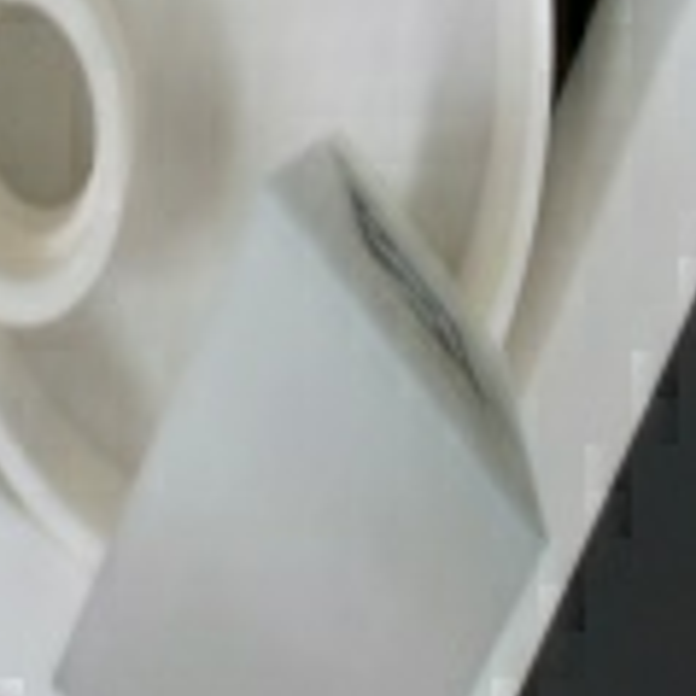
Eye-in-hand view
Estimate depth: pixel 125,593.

8.9 centimeters

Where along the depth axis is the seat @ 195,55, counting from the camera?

16.6 centimeters

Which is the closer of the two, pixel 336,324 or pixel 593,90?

pixel 336,324

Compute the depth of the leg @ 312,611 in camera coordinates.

9.2 centimeters

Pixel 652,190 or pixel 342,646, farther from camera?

pixel 652,190

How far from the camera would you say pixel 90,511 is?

15.9 centimeters

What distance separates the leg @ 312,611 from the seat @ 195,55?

8.9 centimeters

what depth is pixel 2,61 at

16.5 centimeters

